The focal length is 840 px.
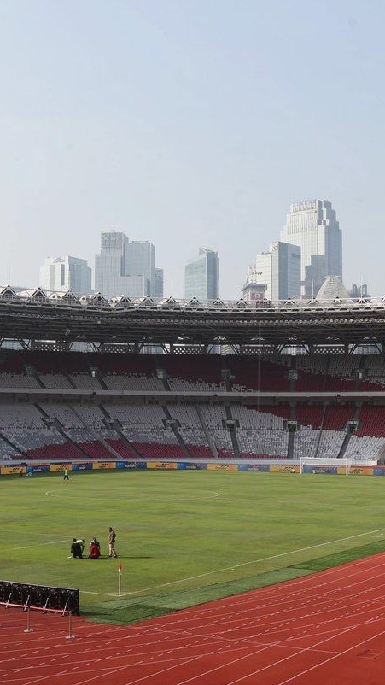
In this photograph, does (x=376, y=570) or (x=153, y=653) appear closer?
(x=153, y=653)

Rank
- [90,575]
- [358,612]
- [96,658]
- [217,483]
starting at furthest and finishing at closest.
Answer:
[217,483] > [90,575] > [358,612] > [96,658]

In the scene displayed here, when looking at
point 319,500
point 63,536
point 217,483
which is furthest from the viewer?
point 217,483

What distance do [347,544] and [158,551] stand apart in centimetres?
939

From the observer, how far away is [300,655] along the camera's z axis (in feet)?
72.9

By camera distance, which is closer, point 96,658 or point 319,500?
point 96,658

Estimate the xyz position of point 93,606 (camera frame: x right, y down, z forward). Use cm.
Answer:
(-333, 891, 2836)

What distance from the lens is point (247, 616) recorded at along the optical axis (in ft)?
87.4

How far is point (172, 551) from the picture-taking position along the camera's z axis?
39838 millimetres

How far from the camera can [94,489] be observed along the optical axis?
70706 millimetres

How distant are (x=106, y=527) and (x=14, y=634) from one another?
23510 millimetres

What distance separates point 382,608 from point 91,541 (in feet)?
53.5

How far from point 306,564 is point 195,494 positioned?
1235 inches

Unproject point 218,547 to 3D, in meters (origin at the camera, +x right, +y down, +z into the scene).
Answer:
(1.28, 9.94, 40.71)

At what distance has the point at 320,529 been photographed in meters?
47.3

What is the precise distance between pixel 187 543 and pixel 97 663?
20719mm

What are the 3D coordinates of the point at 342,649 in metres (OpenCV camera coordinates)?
(4.08, 8.35, 22.85)

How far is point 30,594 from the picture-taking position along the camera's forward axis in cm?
2759

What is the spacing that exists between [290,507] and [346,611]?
30.7m

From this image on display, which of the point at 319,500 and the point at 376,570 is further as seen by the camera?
the point at 319,500

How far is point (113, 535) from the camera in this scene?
125ft

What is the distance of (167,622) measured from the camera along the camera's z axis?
25901mm

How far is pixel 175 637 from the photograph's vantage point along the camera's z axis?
23963mm
